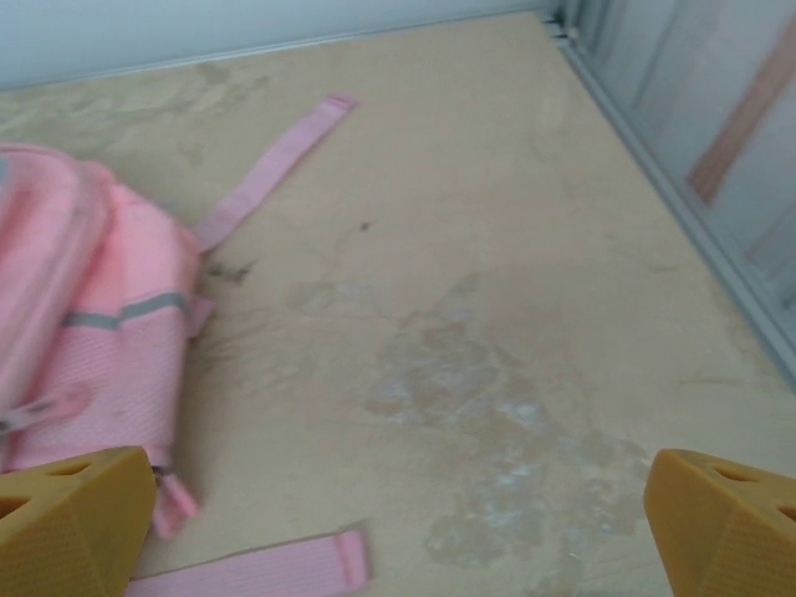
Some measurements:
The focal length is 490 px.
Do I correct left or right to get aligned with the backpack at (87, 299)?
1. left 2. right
1.
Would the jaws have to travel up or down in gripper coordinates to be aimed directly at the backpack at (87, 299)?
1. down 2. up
1.
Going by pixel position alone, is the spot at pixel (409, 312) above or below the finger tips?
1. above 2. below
1.
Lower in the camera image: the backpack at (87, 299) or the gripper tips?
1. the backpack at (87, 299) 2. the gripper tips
2.
